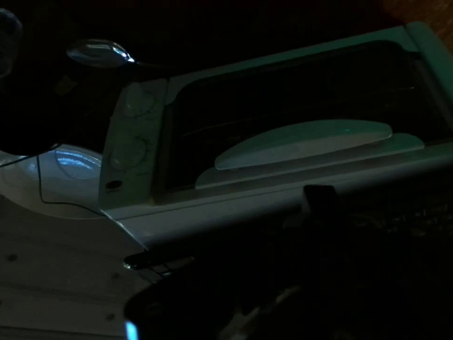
If you stretched a string from the curved pale handle at <309, 138> straight to the spoon at <99, 53>, how long would it be in cm? Reply in plain English. That's roughly 27.8 cm.
What's the curved pale handle at <309, 138>'s width in cm? Reply in plain English. About 2.7 cm across.
What's the overall length of the curved pale handle at <309, 138> in cm? Reply in plain English. It comes to about 14.0 cm.
Which one is deeper in the image, the spoon at <99, 53> or the curved pale handle at <309, 138>? Reply in plain English. The spoon, it's more distant.
